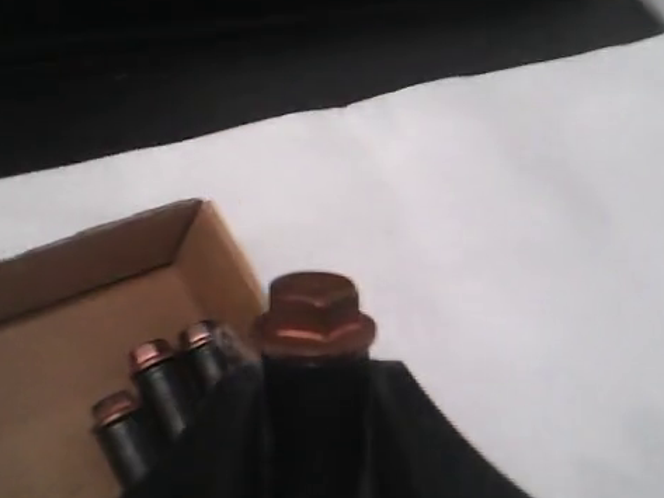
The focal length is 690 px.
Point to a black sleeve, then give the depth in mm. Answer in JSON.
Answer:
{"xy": [316, 452], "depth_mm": 103}

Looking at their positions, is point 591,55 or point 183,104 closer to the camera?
point 183,104

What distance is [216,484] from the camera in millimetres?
79

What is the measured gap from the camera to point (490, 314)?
28.4cm

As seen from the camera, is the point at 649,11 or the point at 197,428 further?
the point at 649,11

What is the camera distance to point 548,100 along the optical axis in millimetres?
339

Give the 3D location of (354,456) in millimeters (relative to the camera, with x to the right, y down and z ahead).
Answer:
(3, 31, 106)

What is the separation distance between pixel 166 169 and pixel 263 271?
5.3cm

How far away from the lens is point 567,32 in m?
0.37

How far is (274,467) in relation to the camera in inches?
4.22

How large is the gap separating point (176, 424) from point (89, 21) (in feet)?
0.56

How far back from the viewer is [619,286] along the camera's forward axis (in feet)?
1.02

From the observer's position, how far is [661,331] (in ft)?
1.02

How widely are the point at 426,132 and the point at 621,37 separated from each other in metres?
0.15

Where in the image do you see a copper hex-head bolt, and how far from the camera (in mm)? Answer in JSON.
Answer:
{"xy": [313, 312], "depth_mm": 103}

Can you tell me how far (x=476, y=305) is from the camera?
283 mm

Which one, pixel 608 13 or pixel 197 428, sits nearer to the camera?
pixel 197 428

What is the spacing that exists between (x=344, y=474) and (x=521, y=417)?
0.600 feet

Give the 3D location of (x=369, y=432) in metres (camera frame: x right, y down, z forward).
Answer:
(0.006, 0.028, 0.107)
